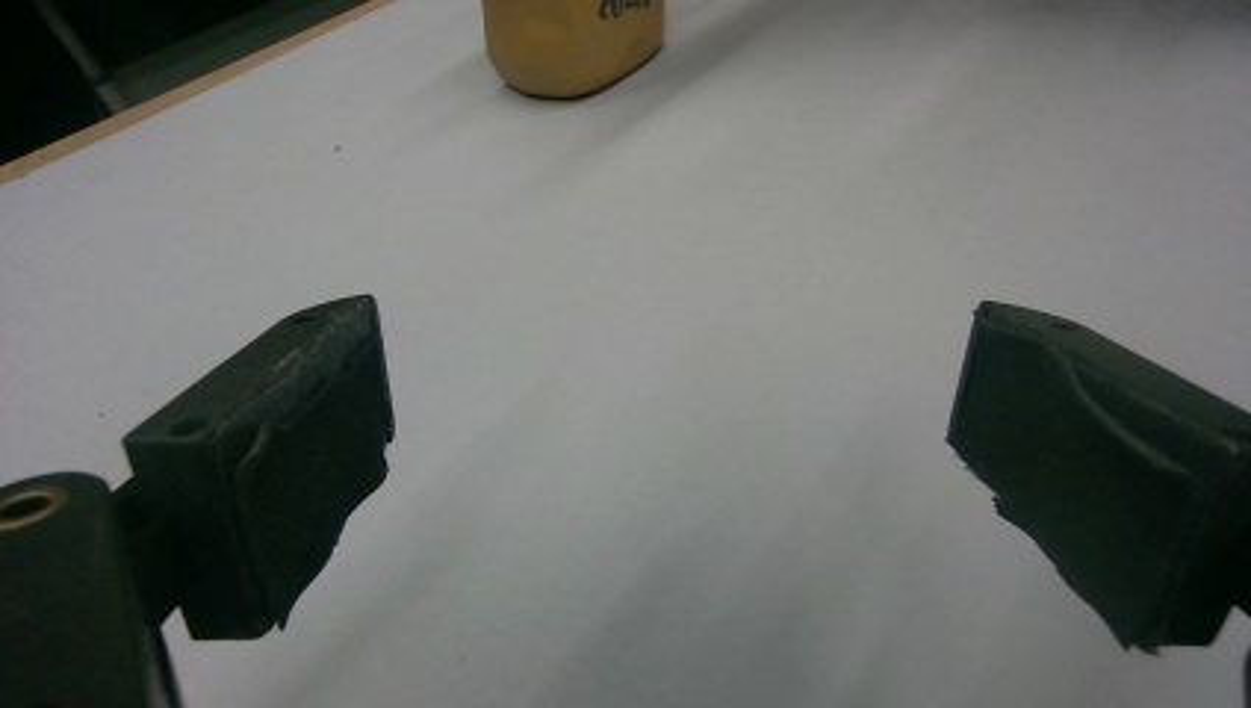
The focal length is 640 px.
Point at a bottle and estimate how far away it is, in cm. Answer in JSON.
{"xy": [567, 45], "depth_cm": 26.2}
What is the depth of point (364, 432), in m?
0.089
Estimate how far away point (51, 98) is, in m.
1.227
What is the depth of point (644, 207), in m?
0.220
